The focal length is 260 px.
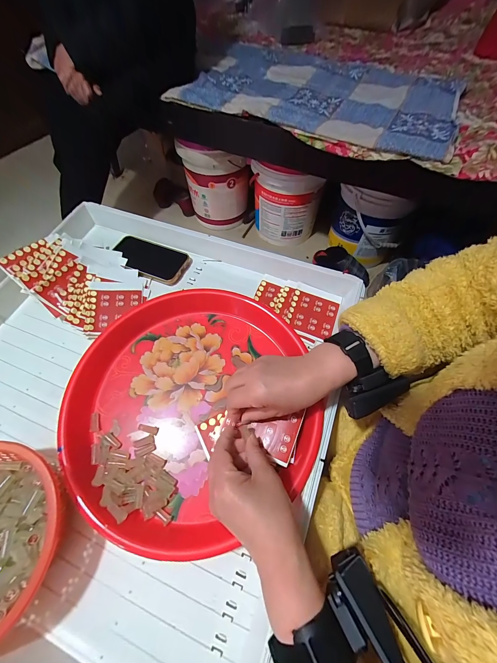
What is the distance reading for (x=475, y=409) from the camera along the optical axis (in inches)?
7.47

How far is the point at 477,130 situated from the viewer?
25.95 inches

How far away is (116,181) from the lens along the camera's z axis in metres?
1.65

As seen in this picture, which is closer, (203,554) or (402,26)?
(203,554)

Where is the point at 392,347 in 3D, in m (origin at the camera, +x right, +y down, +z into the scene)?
(0.149, 0.016, 0.265)

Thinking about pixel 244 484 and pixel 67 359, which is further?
pixel 67 359

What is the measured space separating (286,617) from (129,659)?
7.83 inches

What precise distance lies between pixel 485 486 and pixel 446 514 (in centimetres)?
3.2

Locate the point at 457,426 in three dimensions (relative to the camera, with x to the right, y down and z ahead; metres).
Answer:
(0.159, 0.072, 0.196)

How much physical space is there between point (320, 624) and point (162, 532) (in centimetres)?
17.8

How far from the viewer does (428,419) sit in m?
0.23

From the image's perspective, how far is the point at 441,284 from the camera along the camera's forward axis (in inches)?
10.92

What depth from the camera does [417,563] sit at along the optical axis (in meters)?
0.18

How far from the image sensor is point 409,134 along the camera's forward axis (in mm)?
644

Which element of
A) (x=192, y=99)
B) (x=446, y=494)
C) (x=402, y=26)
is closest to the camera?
(x=446, y=494)

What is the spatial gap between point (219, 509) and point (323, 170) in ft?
2.81

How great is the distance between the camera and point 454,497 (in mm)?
171

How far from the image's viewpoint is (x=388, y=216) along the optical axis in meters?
0.88

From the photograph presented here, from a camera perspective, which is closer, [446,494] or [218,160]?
[446,494]

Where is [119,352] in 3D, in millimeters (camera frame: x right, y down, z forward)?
(-201, 33, 400)

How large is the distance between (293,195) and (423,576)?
1.06 m

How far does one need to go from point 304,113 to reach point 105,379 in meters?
0.87

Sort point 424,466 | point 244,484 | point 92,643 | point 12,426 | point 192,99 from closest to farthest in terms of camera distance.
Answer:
point 424,466, point 244,484, point 92,643, point 12,426, point 192,99
